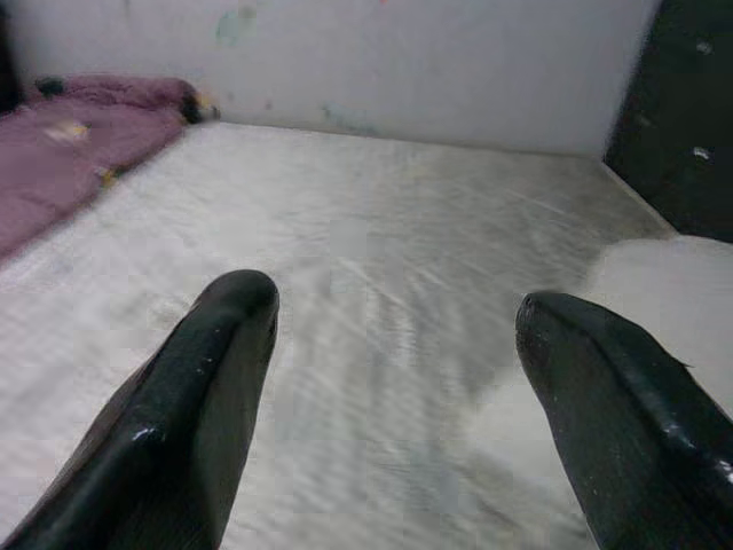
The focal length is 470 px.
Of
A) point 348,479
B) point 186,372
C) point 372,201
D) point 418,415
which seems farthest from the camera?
point 372,201

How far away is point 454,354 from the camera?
2.060 ft

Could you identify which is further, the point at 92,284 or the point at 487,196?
the point at 487,196

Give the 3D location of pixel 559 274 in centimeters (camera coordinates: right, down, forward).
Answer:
(33.6, 0.2, 82.6)

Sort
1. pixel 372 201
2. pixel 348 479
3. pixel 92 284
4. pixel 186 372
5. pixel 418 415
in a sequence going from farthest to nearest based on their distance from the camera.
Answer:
1. pixel 372 201
2. pixel 92 284
3. pixel 418 415
4. pixel 348 479
5. pixel 186 372

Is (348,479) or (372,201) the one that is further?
(372,201)

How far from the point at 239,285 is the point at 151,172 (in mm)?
1108

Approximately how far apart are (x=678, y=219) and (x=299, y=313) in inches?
33.13

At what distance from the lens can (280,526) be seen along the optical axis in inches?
16.49

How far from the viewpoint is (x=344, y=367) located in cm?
59.3

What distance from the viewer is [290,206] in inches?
37.93

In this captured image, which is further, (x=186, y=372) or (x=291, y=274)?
(x=291, y=274)

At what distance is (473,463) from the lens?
43.0 cm

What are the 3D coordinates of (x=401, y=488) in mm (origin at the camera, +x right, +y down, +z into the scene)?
(32, 212, 458)

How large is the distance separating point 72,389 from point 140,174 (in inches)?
25.69

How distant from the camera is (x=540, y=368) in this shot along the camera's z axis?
0.313ft

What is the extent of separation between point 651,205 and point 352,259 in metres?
0.763

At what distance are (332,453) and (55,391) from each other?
0.324 metres

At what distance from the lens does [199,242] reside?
82.6cm

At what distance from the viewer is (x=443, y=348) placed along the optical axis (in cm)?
63.7

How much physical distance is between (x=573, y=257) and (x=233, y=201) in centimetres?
68.4

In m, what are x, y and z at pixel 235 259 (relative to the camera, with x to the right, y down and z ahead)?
(-0.225, -0.023, 0.786)

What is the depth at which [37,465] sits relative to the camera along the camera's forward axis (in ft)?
1.484
